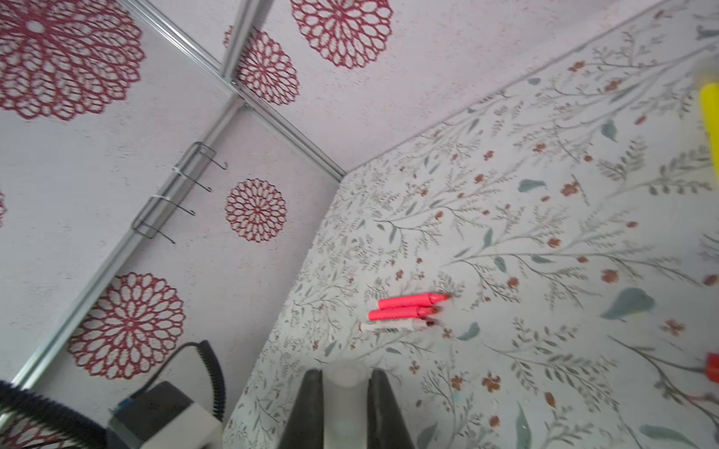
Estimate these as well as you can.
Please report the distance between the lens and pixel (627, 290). Depth: 9.3 inches.
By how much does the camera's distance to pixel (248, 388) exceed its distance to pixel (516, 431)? My estimate is 15.8 inches.
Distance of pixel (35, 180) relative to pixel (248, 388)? 23.3 inches or so.
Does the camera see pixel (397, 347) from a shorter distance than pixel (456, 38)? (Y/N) Y
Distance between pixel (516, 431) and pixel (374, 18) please Around 23.4 inches.
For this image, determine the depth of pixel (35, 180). Pixel (35, 180) sits about 21.7 inches away.
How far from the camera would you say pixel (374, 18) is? It's roughly 20.8 inches from the lens.
